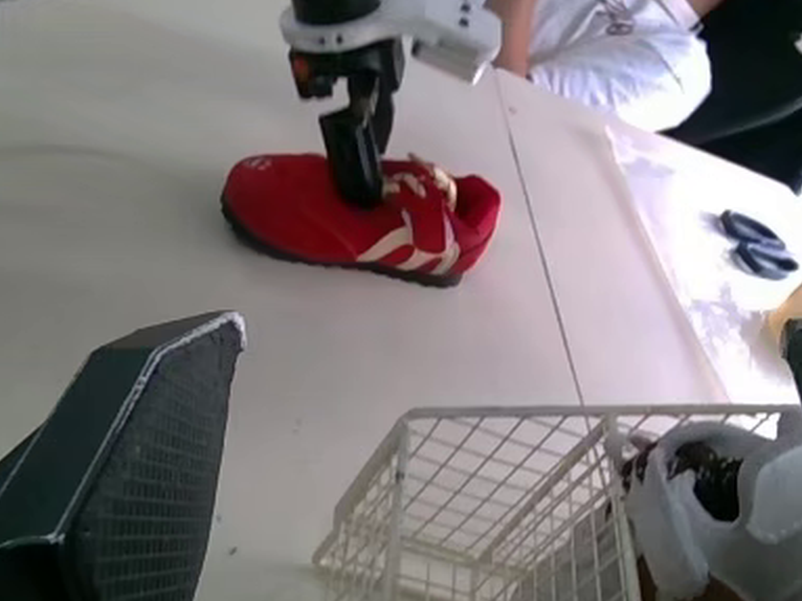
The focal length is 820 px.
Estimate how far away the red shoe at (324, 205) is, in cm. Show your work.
Physical size: about 14.5 cm
Edges: (226, 188), (490, 234)
Size in the image = sqrt((490 - 226)^2 + (234 - 188)^2) = 268 px
Depth = focal length * physical size / size in the image = 820 * 14.5 / 268 = 44.4 cm
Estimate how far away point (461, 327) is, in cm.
46.1
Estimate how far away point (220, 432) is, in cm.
9.6
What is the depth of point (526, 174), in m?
0.633
